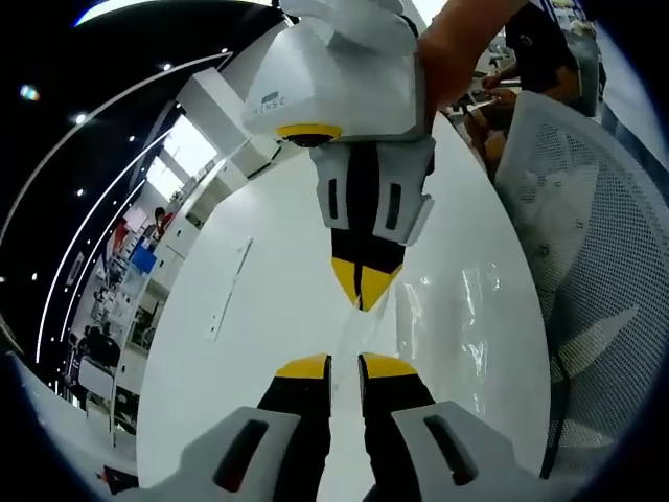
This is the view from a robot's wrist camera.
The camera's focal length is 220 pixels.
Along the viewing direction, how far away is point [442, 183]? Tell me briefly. 34.4 centimetres, roughly.
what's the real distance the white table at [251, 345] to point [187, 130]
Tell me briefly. Around 557.3 centimetres.
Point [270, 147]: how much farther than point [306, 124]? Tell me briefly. My estimate is 358.3 centimetres.
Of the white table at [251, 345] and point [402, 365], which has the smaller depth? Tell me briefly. It's point [402, 365].
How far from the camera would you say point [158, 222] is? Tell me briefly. About 296.4 centimetres from the camera.
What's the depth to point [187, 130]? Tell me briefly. Its depth is about 366.7 centimetres.
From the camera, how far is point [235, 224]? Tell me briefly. Roughly 73.6 centimetres from the viewpoint.
